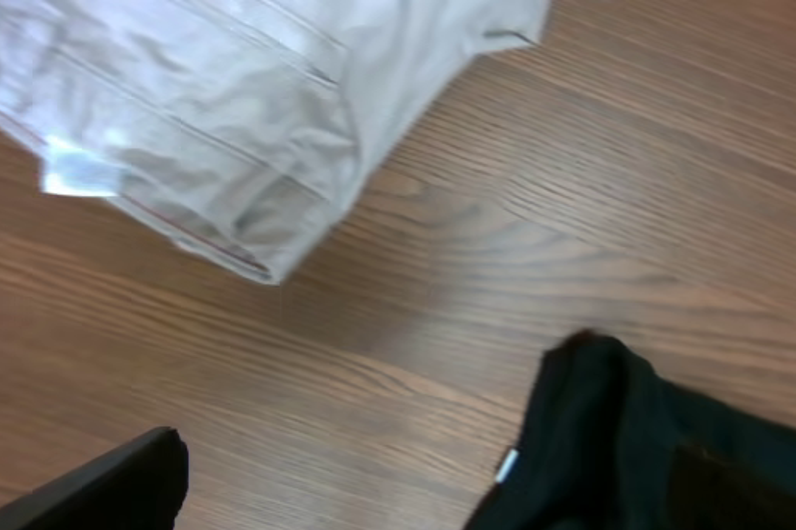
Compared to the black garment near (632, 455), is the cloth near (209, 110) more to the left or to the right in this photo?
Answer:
left
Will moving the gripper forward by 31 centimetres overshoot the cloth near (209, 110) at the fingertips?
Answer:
yes
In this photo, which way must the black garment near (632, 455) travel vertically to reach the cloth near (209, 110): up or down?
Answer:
up
